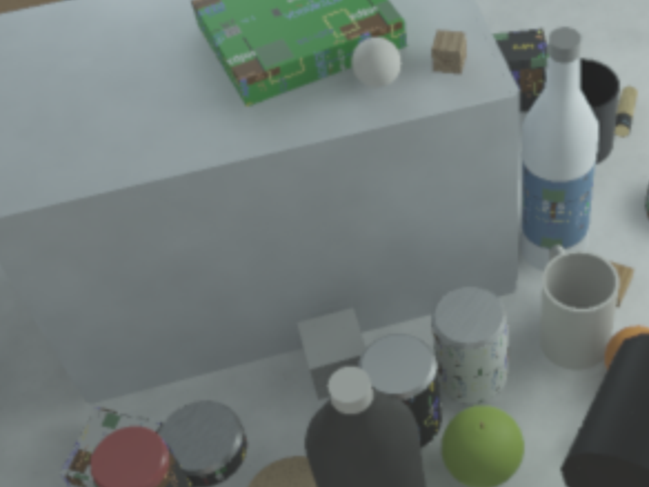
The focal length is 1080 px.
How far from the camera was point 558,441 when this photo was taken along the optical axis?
41.70 inches

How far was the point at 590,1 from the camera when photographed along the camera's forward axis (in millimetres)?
1474

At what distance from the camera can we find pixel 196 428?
1089 mm

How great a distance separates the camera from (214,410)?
1099 millimetres

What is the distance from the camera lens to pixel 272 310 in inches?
43.85

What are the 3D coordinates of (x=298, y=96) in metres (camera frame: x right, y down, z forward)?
(-0.022, -0.130, 0.992)

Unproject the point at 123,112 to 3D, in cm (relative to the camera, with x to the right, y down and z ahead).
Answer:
(-17.6, -11.5, 100.7)

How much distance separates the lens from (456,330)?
102.9 centimetres

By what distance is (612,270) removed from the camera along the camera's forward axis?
1056 mm

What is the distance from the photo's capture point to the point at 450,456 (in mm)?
1006

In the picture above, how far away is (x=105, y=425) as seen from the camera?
1112mm
